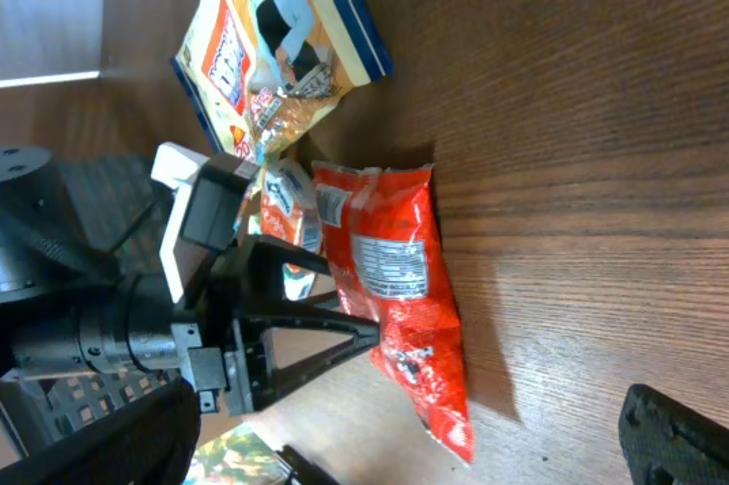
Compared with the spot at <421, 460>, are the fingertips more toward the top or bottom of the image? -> top
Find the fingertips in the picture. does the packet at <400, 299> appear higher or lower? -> higher
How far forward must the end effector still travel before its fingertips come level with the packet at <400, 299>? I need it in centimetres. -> 12.8
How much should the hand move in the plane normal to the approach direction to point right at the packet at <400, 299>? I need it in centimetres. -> 0.5 left / 5.2 down
